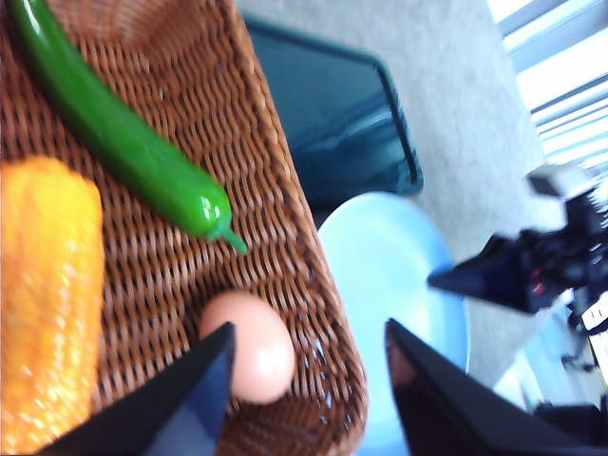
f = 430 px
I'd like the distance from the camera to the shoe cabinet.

I don't see the shoe cabinet anywhere in the frame.

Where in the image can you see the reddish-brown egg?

(249,347)

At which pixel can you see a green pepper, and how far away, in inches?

(124,142), 8.3 in

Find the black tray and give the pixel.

(332,114)

